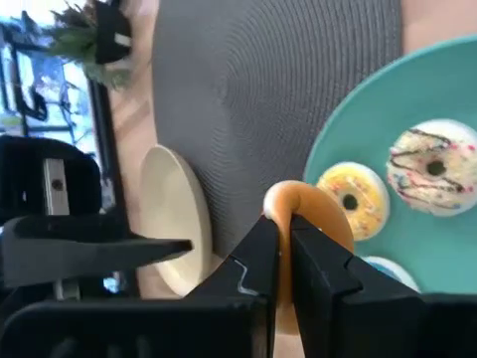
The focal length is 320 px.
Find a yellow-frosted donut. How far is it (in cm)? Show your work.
Position in the image: (350, 182)
Endpoints: (336, 164), (381, 227)
Apparent size = √((381 - 336)² + (227 - 164)²) = 77 px
Real size ≈ 4.6 cm
Distance from the camera = focal length × real size / apparent size = 320 × 4.6 / 77 = 19.1 cm
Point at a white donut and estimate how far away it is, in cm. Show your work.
Position in the image: (440, 169)
Endpoints: (406, 132), (476, 202)
Apparent size = √((476 - 406)² + (202 - 132)²) = 99 px
Real size ≈ 4.5 cm
Distance from the camera = focal length × real size / apparent size = 320 × 4.5 / 99 = 14.5 cm
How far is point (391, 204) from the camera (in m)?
0.191
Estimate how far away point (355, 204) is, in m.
0.193
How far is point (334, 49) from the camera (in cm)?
21.8
